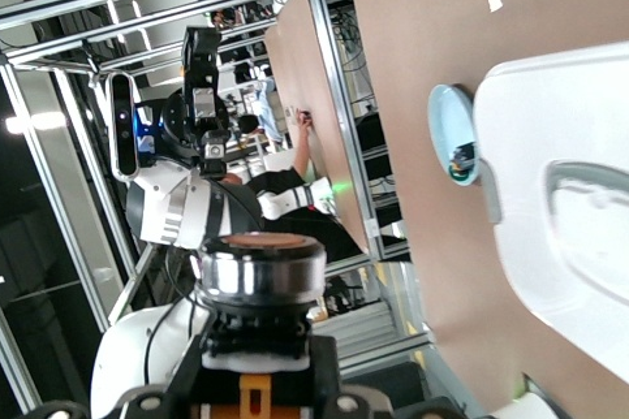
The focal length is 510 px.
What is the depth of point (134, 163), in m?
0.482
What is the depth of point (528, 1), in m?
0.609
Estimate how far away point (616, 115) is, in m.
0.296
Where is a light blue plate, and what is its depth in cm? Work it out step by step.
Pixel: (449, 128)
Edges: (446, 86), (459, 183)
Apparent size = sqrt((459 - 446)^2 + (183 - 86)^2) = 98 px
Physical size: about 17.3 cm
Depth = focal length * physical size / apparent size = 510 * 17.3 / 98 = 90.0 cm
